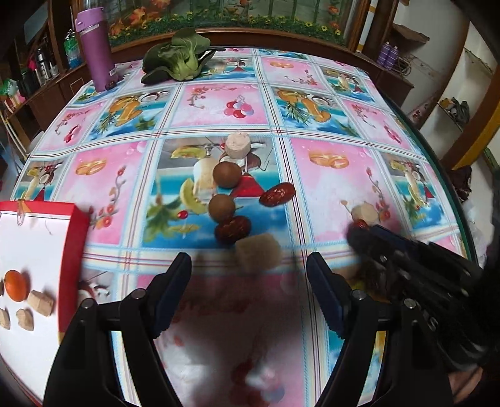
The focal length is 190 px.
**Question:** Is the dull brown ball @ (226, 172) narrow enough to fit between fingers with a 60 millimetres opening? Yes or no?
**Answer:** yes

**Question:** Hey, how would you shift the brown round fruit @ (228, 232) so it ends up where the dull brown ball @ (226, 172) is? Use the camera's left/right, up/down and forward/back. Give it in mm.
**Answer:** left by 3 millimetres / up by 45 millimetres / forward by 18 millimetres

